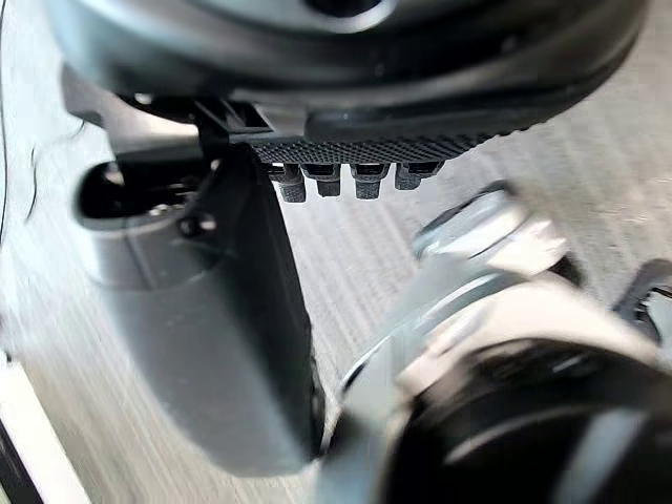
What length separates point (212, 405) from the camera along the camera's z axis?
62 mm

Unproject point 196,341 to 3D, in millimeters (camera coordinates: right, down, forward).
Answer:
(-25, 15, 53)

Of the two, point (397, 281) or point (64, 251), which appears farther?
point (64, 251)

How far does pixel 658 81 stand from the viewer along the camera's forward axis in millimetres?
470

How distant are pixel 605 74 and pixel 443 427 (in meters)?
0.077

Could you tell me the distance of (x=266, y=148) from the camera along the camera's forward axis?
0.079 metres

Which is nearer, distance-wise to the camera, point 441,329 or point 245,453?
point 245,453

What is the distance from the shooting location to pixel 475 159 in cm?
54.5

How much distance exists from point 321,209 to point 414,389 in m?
0.566

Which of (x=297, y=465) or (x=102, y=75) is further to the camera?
(x=297, y=465)

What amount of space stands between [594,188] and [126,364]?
1.180 meters

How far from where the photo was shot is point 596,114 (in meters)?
0.499

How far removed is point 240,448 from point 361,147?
76mm

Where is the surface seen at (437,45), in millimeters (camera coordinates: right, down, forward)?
(13, -28, 43)

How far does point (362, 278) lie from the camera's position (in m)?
0.623

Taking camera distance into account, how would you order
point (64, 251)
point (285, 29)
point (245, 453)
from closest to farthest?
point (285, 29) → point (245, 453) → point (64, 251)

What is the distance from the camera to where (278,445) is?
7.2 centimetres

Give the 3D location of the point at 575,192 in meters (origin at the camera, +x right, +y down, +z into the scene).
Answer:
(0.382, -0.103, 0.521)

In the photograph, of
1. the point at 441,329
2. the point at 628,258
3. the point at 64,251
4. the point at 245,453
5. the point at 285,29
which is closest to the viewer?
the point at 285,29

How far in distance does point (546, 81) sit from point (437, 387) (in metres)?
0.069

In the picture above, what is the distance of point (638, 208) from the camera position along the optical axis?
0.501 meters

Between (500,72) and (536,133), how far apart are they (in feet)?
1.923

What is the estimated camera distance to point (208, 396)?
0.060 m
